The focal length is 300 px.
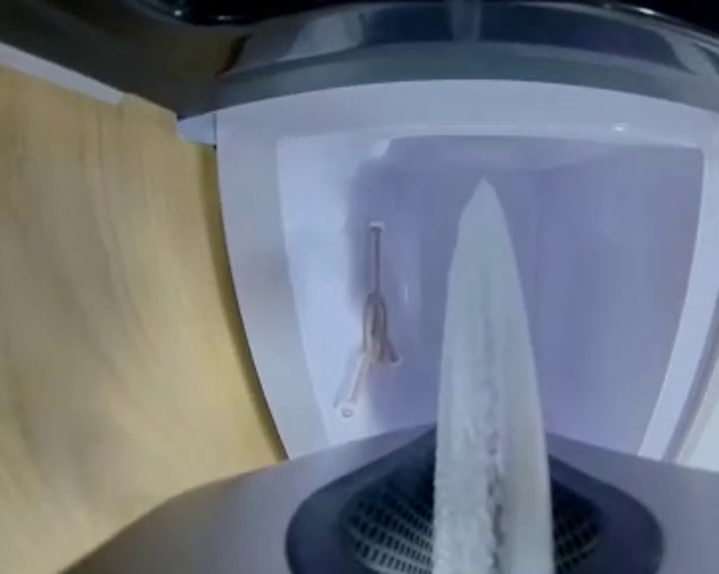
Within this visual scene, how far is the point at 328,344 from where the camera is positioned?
0.176 m

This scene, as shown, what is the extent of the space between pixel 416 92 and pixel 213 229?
109mm

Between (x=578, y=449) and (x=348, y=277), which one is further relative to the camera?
(x=348, y=277)

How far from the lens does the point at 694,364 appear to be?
3.31 inches

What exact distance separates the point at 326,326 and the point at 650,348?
0.180m

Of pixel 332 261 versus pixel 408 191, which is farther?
pixel 408 191

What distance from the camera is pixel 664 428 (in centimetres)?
9.8

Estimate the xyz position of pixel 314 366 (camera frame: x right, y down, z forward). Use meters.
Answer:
(-0.023, 0.038, 0.149)

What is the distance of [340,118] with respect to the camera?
0.345 ft

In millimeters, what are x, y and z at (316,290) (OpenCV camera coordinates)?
(-21, 2, 155)

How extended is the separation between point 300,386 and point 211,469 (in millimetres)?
61

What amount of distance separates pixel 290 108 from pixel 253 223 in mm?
48

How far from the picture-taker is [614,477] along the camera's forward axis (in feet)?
0.167

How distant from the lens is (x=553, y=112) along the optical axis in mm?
79

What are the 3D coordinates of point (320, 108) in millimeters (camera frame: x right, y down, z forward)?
(-17, -65, 105)

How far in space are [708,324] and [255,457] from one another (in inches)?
9.84

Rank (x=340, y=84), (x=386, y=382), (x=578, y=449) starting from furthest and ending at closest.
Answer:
(x=386, y=382) > (x=340, y=84) > (x=578, y=449)

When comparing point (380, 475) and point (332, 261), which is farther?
point (332, 261)

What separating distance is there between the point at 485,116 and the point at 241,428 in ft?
0.611

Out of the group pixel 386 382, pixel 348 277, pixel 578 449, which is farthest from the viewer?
pixel 386 382

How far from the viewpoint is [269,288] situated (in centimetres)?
13.5

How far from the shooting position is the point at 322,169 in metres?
0.151

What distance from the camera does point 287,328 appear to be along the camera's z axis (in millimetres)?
139
